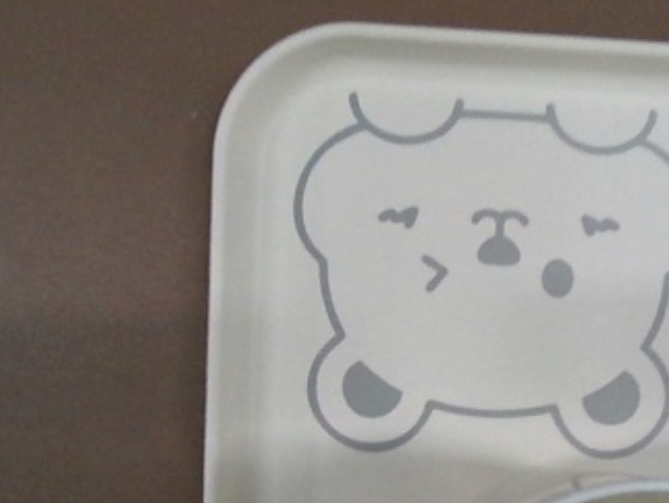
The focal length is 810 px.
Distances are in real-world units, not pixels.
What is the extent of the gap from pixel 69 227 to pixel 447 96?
0.102 m

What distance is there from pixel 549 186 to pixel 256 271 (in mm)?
78

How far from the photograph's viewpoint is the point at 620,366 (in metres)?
0.199

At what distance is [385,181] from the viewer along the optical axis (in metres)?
0.209

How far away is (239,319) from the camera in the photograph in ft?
0.684

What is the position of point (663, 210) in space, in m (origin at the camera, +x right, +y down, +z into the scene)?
(0.085, -0.011, 0.201)

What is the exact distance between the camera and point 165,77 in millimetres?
221

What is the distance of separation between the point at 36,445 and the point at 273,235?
81mm

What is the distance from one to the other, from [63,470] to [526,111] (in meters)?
0.150

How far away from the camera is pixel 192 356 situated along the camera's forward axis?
0.214 m

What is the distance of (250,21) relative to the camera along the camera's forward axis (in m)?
0.219

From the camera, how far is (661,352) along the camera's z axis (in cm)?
19.8

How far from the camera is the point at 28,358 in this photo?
0.218 metres

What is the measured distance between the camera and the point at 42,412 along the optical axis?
21.7 centimetres

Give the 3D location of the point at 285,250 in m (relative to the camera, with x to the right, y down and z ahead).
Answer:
(-0.012, 0.000, 0.210)

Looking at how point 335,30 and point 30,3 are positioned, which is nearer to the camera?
point 335,30

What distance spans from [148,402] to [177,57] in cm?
8.8

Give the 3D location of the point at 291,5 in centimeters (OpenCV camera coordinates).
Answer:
(-1.0, -6.2, 21.8)

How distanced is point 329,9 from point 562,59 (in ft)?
0.199

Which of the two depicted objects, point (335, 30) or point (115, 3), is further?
point (115, 3)
